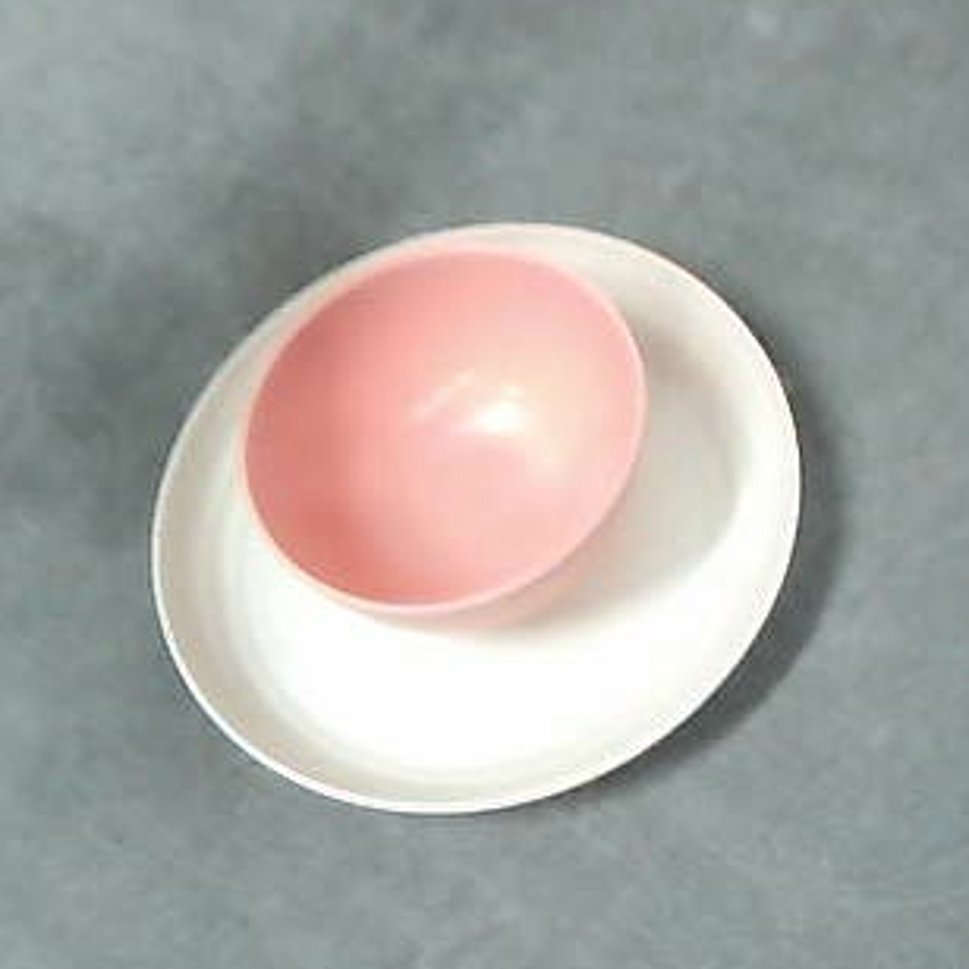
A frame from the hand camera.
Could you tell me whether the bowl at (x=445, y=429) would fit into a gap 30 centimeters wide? Yes.
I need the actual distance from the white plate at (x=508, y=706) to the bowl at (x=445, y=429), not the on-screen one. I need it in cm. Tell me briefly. The white plate at (x=508, y=706) and the bowl at (x=445, y=429) are 9.9 centimeters apart.
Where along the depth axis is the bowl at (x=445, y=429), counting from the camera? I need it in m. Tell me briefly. The range from the camera to the bowl at (x=445, y=429) is 0.461 meters.
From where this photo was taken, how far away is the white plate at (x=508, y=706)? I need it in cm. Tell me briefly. Along the camera's viewing axis, the white plate at (x=508, y=706) is 42.5 centimeters out.
